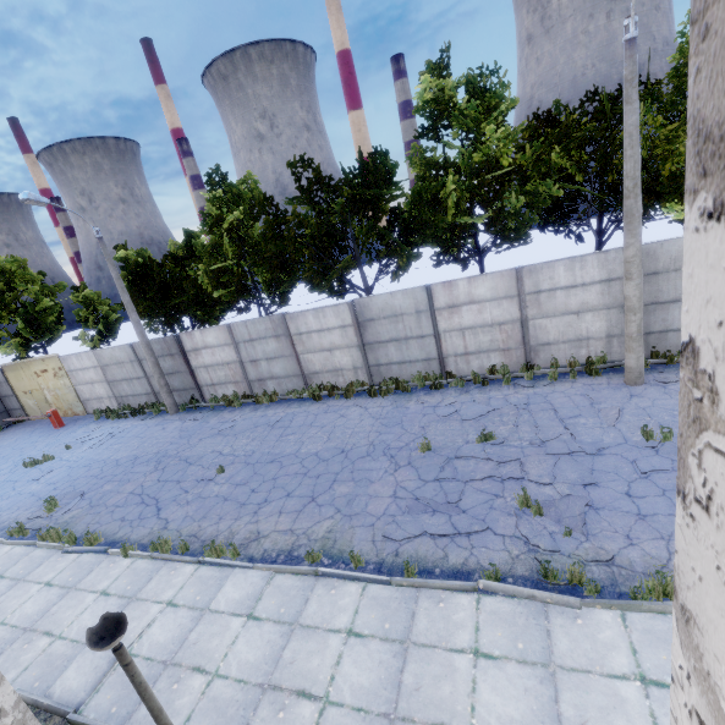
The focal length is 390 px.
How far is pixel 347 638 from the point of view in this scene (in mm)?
6173

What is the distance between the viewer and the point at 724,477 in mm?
1050

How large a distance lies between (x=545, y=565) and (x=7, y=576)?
42.2ft

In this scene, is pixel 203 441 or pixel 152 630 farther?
pixel 203 441

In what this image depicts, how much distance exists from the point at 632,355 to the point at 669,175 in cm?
706

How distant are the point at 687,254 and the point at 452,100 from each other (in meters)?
16.2

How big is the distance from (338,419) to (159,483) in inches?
248

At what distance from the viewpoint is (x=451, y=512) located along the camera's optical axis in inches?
329

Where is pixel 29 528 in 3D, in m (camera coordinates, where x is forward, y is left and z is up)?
(11.68, 10.28, -5.14)

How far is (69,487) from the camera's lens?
1399cm

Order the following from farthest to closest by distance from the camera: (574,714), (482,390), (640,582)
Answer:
1. (482,390)
2. (640,582)
3. (574,714)

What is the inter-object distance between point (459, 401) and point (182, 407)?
538 inches

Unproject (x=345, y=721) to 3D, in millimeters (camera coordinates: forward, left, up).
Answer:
(5080, 233, -4810)

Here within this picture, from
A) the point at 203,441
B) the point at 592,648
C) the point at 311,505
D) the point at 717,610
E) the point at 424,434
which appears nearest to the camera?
the point at 717,610

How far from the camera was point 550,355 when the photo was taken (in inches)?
546

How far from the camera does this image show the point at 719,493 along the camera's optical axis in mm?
1085

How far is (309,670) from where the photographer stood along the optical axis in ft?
19.0

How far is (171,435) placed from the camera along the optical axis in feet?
54.0

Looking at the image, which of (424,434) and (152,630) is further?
(424,434)

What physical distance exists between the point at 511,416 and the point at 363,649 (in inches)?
298

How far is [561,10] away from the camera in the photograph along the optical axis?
6152 cm

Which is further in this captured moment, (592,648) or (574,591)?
(574,591)

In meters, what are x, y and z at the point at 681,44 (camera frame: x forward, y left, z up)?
(13.29, -10.34, 10.30)
